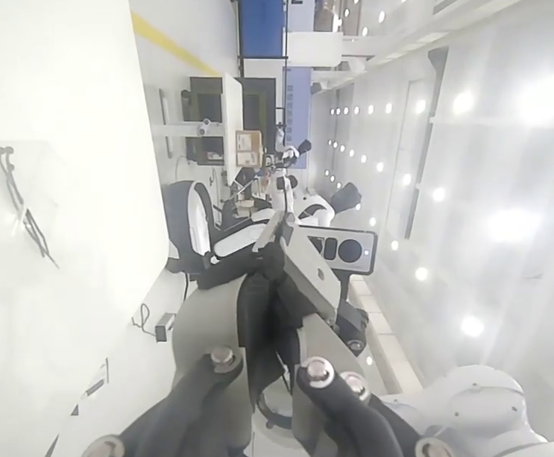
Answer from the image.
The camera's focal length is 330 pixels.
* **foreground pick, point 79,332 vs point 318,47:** point 79,332
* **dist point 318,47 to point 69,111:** 6.4 metres
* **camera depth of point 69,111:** 0.4 metres
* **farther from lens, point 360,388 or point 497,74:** point 497,74
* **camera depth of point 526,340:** 4.0 metres
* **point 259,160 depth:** 2.4 metres
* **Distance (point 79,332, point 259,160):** 2.1 metres
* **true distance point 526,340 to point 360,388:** 5.2 metres
